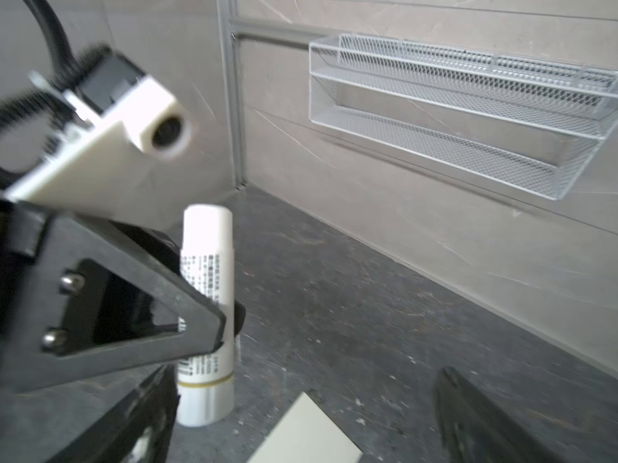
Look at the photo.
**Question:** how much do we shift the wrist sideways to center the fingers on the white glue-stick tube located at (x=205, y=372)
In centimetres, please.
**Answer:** left 4.2 cm

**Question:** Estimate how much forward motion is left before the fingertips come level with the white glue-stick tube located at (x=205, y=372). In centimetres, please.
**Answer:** 1.4 cm

